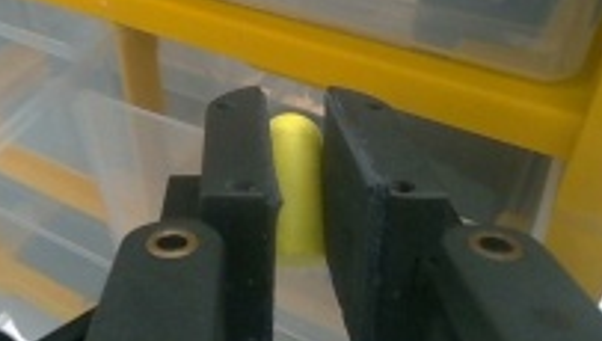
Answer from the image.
Q1. please estimate depth for the spot at (120, 16)
A1. 168 millimeters

Q2. From where this photo was taken, how far away is the spot at (351, 69)?
A2. 145 millimeters

Q3. Let me know the depth of the spot at (143, 54).
A3. 181 millimeters

Q4. Determine whether the spot at (75, 155) is positioned at a distance of less than 400 millimeters from the camera. Write 1 for yes and 0 for no.
A4. 1

Q5. What's the distance to the spot at (425, 286) from the camera position?
A5. 80 millimeters

Q6. The spot at (434, 4) — depth?
A6. 135 millimeters

